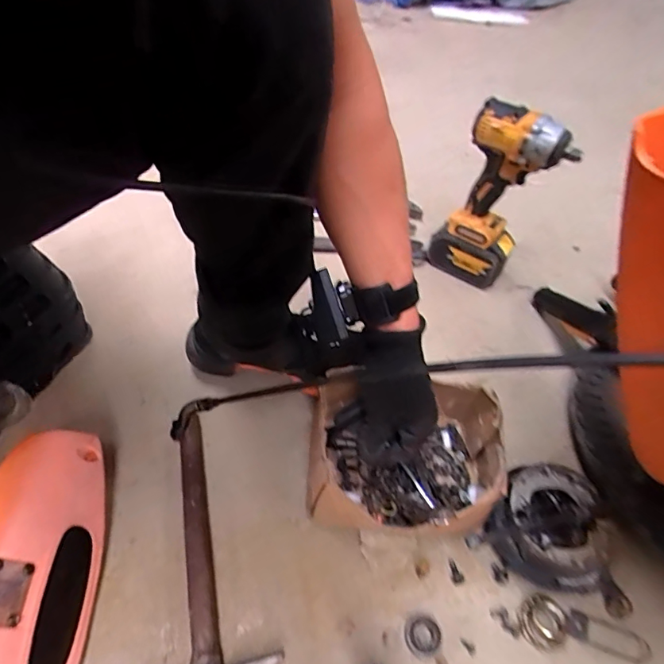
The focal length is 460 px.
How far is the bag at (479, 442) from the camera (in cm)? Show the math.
Opposite edges: (308, 456), (504, 456)
True size ≈ 21.2 cm
Size in pixels = 504 − 308 = 196 px
Depth = focal length × true size / size in pixels = 460 × 21.2 / 196 = 49.8 cm
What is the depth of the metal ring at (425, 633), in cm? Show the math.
Opposite edges: (423, 613), (423, 657)
True size ≈ 4.0 cm
Size in pixels = 657 − 613 = 44 px
Depth = focal length × true size / size in pixels = 460 × 4.0 / 44 = 41.8 cm
